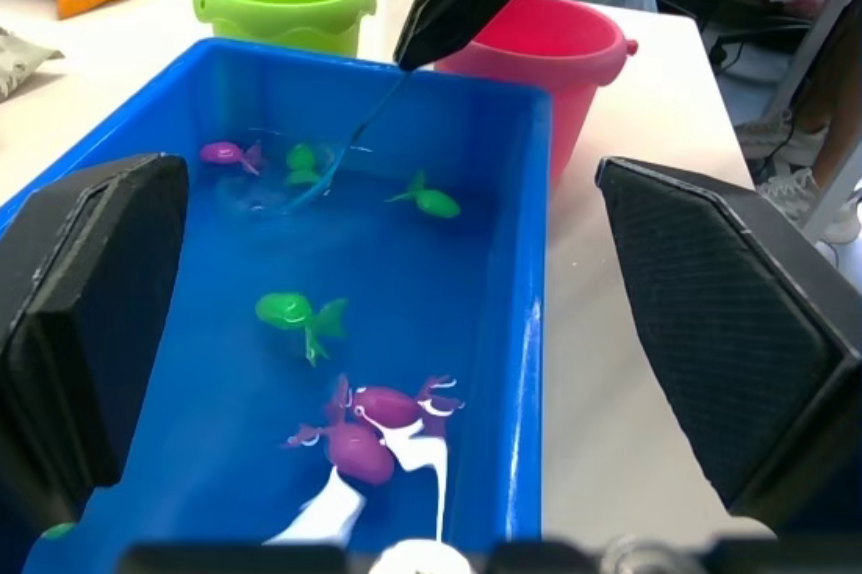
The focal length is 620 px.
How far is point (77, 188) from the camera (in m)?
0.072
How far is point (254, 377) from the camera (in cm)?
23.3
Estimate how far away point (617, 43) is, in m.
0.311
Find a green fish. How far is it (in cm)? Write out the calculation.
Location: (287, 310)
Opposite edges: (269, 324), (343, 334)
Size in the image = √((343 - 269)² + (334 - 324)²) = 75 px
True size ≈ 3.1 cm
Depth = focal length · true size / size in the image = 620 · 3.1 / 75 = 25.6 cm
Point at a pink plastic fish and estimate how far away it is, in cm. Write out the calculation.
Location: (224, 152)
Opposite edges: (200, 155), (260, 158)
Size in the image = √((260 - 200)² + (158 - 155)²) = 60 px
True size ≈ 3.3 cm
Depth = focal length · true size / size in the image = 620 · 3.3 / 60 = 34.1 cm
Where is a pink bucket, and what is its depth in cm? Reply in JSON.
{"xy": [554, 44], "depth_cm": 38.8}
